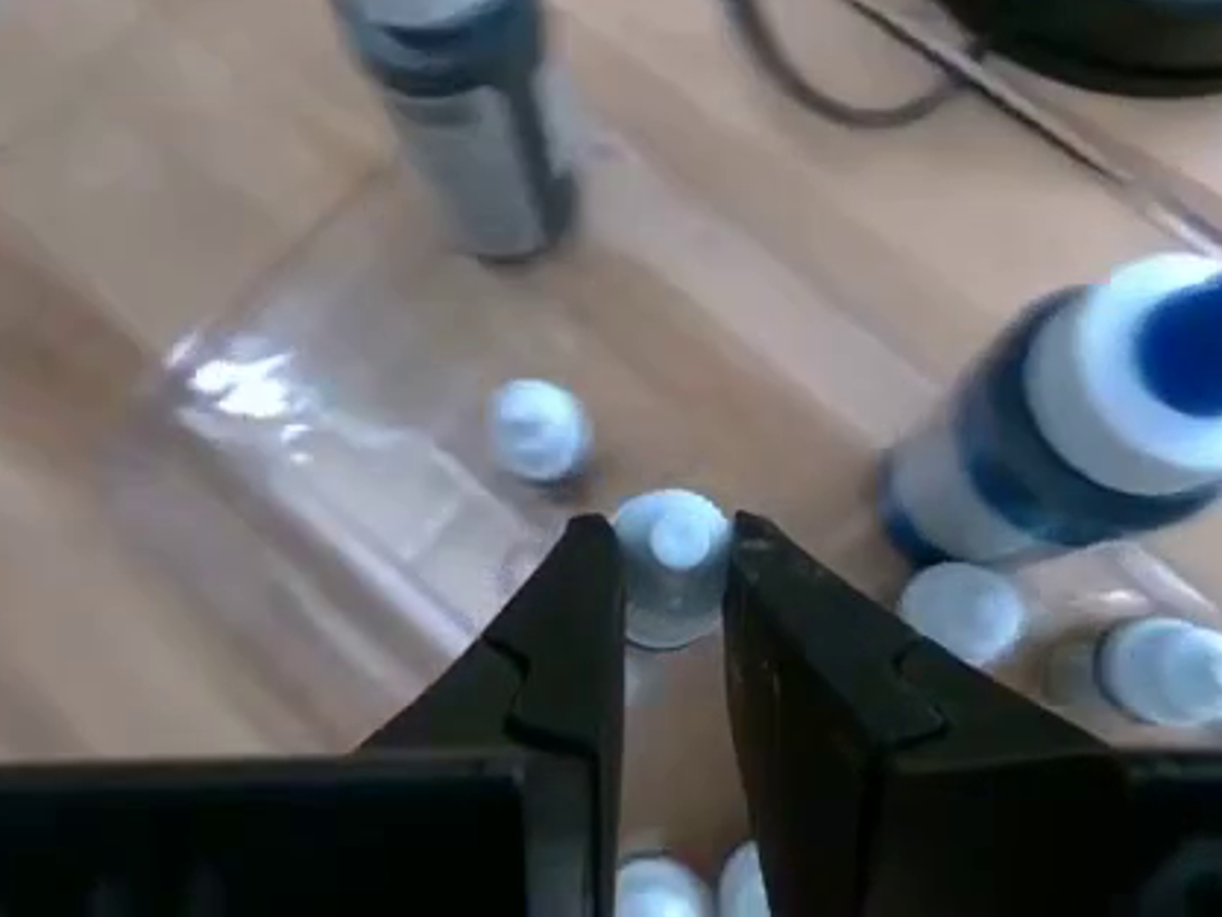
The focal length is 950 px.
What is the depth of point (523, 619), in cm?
7.9
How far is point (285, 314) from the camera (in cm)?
23.1
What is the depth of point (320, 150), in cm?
24.2
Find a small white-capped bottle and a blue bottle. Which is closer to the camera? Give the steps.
Small white-capped bottle: pixel (1161, 669), depth ~ 16.2 cm
Blue bottle: pixel (1135, 394), depth ~ 11.4 cm
Depths: 11.4 < 16.2
Answer: blue bottle
